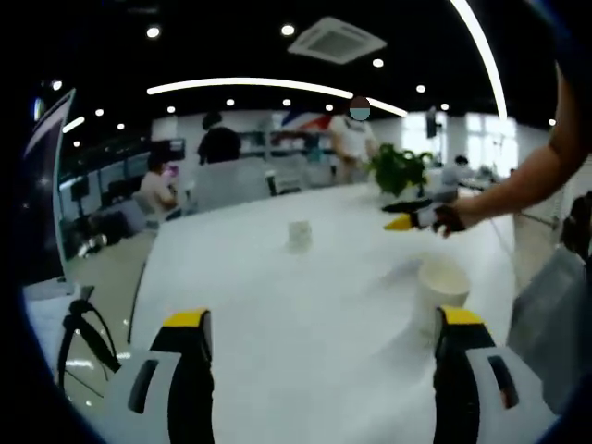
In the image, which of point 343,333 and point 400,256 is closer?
point 343,333

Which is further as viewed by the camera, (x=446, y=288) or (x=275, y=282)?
(x=275, y=282)

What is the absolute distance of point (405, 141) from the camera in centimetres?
527.3

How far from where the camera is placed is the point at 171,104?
9.729ft

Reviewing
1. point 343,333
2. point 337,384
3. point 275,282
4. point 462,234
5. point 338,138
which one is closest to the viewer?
point 337,384

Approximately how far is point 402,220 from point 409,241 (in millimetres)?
245

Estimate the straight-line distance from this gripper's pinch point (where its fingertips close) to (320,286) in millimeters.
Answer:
250

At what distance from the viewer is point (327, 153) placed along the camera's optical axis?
5.975m

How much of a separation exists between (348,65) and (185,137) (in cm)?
413.3

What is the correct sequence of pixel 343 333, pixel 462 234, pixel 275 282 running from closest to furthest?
pixel 343 333
pixel 275 282
pixel 462 234

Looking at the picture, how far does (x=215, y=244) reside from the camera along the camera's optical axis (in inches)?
21.79

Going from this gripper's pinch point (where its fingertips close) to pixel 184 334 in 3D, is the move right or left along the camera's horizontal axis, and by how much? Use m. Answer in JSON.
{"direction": "left", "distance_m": 0.061}

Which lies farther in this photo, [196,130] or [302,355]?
[196,130]

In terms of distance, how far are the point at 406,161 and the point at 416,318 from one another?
72.6 centimetres

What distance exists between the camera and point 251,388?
166 mm

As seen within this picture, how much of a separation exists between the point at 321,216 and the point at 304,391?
2.115 ft

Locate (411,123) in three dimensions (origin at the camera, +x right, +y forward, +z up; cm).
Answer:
(293.0, 494.7, 320.1)

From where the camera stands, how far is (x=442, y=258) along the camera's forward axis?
16.64 inches

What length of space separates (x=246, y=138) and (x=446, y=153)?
5559 millimetres

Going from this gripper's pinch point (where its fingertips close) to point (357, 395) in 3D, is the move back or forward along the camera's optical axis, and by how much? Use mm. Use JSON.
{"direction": "forward", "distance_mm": 35}

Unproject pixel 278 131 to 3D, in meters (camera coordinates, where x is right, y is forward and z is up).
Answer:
(-1.053, 5.097, 2.733)

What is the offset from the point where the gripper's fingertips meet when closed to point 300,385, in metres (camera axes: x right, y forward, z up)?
(-0.016, 0.053, -0.134)

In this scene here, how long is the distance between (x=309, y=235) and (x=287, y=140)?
5466 mm

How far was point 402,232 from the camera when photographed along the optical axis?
59.2cm

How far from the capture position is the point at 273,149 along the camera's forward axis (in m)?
5.101

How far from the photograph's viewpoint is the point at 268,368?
0.650 ft

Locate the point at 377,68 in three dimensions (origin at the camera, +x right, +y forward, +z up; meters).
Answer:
(1.315, 3.022, 3.365)
